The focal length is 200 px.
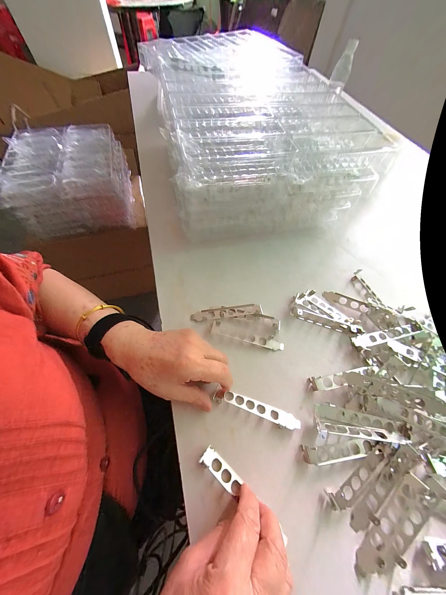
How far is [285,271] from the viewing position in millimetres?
399

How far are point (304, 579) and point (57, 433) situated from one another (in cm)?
29.2

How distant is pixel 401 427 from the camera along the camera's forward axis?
26.8cm

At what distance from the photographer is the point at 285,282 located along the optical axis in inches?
15.29

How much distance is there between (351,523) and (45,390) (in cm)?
35.3

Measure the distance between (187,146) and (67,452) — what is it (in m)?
0.414

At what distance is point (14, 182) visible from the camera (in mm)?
586

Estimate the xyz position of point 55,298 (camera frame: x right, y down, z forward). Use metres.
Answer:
(-0.231, 0.001, 0.276)

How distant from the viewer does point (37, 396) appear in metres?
0.165

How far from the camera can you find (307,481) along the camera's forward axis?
0.799ft

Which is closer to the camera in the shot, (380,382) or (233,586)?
(233,586)

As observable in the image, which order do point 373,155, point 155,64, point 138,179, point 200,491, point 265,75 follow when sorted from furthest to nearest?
point 138,179
point 265,75
point 155,64
point 373,155
point 200,491

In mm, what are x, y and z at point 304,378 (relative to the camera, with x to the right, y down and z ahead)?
(123, 123, 302)

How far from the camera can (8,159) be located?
634 millimetres

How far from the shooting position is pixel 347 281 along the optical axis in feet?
1.282

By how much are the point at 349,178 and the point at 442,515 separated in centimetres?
47.9

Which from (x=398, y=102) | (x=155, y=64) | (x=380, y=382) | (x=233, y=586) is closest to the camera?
(x=233, y=586)

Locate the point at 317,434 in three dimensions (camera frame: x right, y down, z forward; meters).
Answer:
(0.125, 0.181, 0.264)

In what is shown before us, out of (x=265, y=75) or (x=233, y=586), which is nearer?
(x=233, y=586)

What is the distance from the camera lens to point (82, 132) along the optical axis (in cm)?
75.1

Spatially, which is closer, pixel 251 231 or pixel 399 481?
pixel 399 481

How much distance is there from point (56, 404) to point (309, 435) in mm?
290

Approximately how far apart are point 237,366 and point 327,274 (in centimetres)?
25.6
